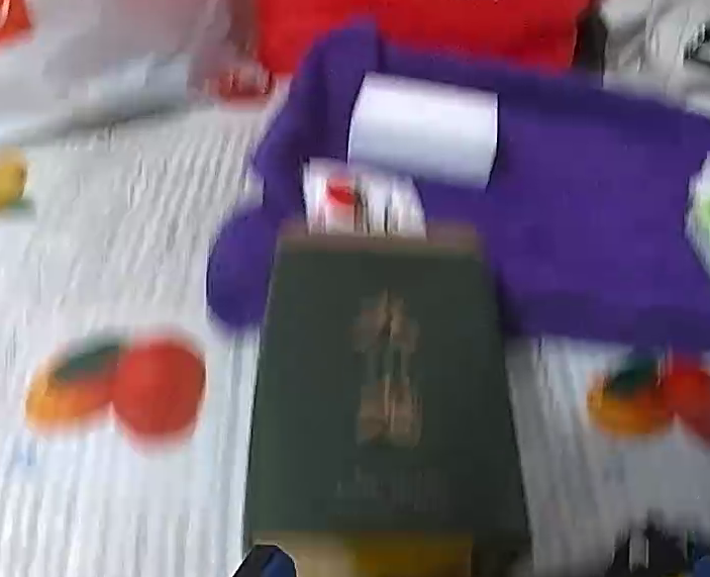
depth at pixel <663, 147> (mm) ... 394
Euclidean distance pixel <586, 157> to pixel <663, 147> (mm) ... 69
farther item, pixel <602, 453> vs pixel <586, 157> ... pixel <586, 157>
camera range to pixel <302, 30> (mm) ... 401
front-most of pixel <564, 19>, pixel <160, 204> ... pixel <160, 204>
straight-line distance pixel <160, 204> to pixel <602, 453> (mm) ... 254
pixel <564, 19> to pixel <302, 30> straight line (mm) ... 179
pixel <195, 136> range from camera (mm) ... 368
